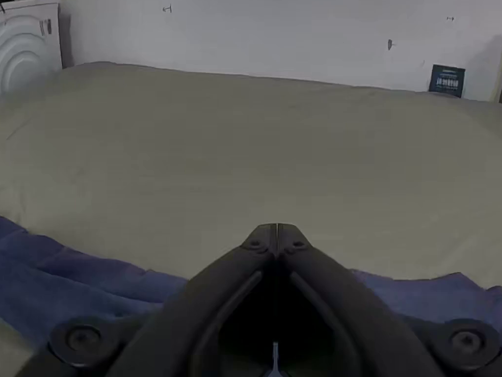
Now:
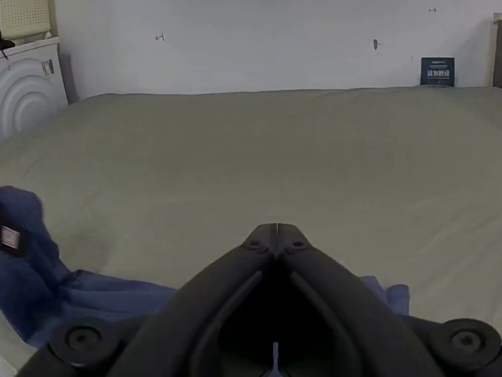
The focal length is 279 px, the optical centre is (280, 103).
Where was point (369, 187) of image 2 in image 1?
[389, 189]
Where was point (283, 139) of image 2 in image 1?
[294, 129]
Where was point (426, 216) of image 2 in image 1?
[448, 225]
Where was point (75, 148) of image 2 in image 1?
[66, 114]
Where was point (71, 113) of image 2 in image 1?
[64, 78]
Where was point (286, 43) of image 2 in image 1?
[299, 31]
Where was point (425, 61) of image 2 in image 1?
[436, 68]
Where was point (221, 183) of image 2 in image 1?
[229, 169]
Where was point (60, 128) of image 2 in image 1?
[52, 91]
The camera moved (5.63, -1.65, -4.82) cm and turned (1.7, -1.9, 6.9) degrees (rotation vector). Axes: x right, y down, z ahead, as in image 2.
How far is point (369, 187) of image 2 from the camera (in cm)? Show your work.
Same point in image 1: (389, 189)
Lens distortion: too large to triangulate
Depth ≈ 47.8 cm
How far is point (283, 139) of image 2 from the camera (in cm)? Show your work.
Same point in image 1: (294, 129)
Lens distortion: small
Corrected for the turn = (294, 129) rotated by (-1.7, 1.9, -6.9) degrees = (307, 135)
Shift in x = 307 - 283 = 24 px
Pixels from centre = 307 - 280 = 27 px
Depth = (focal length × move right - pixels from centre × move ahead) / shift = (279 × 5.63 - 27 × (-4.82)) / 24 = (1570.77 - (-130.14)) / 24 = 1700.91 / 24 = 70.9 cm
